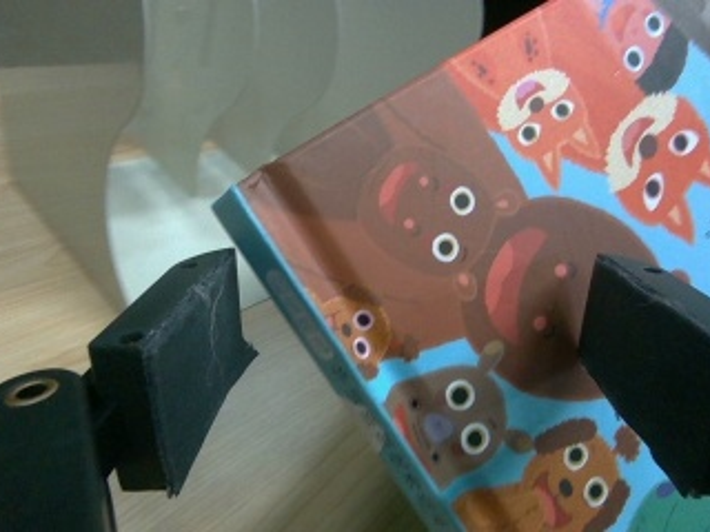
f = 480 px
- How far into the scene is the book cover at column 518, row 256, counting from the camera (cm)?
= 11.7
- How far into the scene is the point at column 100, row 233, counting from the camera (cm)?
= 20.1
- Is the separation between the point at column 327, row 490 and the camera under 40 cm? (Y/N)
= Y.
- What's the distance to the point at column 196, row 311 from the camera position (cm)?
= 8.0
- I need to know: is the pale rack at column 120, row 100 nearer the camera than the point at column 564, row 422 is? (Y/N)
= N.
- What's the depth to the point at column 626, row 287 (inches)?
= 3.2
